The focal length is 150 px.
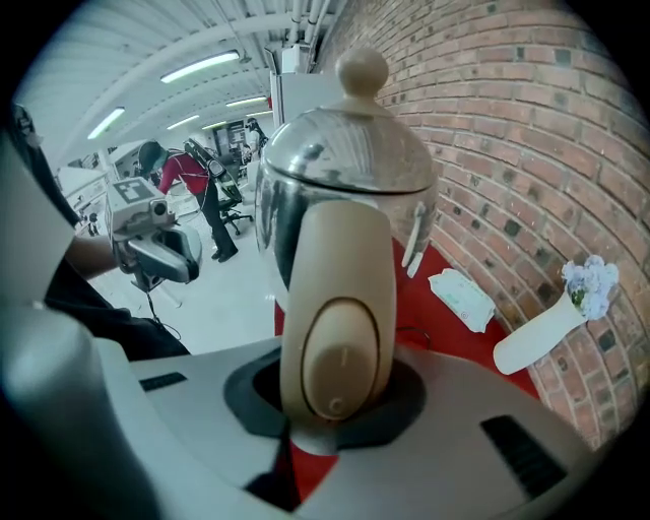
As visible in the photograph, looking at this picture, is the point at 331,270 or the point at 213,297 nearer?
the point at 331,270

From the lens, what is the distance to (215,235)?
4.666 ft

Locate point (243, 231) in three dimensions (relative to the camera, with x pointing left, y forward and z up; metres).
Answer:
(1.183, 2.021, 0.364)

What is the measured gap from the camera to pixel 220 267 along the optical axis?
148.9 cm

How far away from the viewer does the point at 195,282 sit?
4.294ft

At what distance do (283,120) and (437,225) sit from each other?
1012mm

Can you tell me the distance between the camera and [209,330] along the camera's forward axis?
0.98 meters

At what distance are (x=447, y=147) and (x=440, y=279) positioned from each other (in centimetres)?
46.4

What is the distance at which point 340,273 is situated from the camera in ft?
0.20

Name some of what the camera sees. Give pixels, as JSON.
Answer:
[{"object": "handle", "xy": [339, 325]}, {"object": "vase", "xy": [539, 336]}]

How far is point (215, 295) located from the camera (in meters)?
1.23

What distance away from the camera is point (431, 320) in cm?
33.1

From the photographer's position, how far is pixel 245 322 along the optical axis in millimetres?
1076

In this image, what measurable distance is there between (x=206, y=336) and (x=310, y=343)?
4.664ft

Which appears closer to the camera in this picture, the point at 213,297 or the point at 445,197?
the point at 445,197

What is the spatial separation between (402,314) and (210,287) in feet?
5.36

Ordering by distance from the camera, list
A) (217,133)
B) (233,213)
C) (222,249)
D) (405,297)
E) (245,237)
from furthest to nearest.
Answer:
(217,133), (233,213), (245,237), (222,249), (405,297)

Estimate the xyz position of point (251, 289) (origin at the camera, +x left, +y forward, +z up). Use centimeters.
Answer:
(68.7, 131.2, -31.2)
